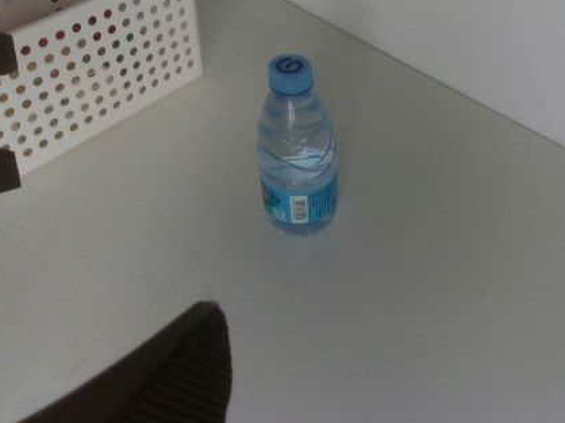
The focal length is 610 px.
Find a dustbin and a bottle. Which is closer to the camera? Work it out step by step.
Dustbin: at (72, 31), depth: about 51.3 cm
Bottle: at (298, 146), depth: about 46.3 cm
Compare the depths: 46.3 < 51.3
Answer: bottle
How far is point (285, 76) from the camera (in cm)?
43.2
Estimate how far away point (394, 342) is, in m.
0.474
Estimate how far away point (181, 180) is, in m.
0.584
